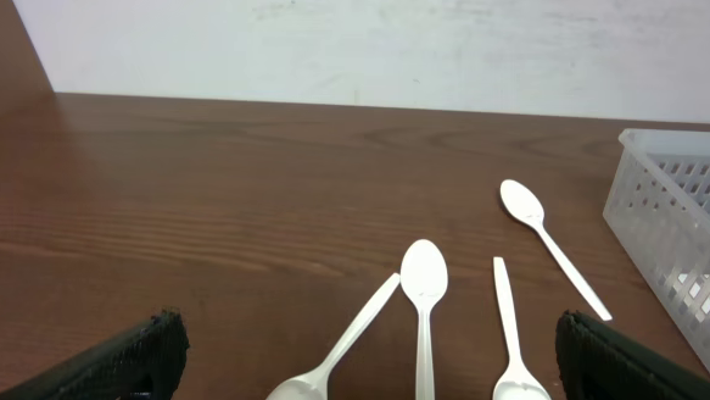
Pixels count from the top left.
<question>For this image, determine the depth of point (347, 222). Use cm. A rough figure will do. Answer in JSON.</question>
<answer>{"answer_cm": 39}</answer>
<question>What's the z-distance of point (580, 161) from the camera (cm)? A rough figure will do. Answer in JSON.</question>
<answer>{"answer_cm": 48}</answer>
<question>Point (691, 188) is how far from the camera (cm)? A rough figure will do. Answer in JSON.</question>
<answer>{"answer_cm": 36}</answer>
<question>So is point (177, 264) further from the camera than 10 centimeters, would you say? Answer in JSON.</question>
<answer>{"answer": true}</answer>
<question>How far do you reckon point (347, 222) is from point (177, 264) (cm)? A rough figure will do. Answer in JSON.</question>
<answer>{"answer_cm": 15}</answer>
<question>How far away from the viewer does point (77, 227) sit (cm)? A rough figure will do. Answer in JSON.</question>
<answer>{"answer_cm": 38}</answer>
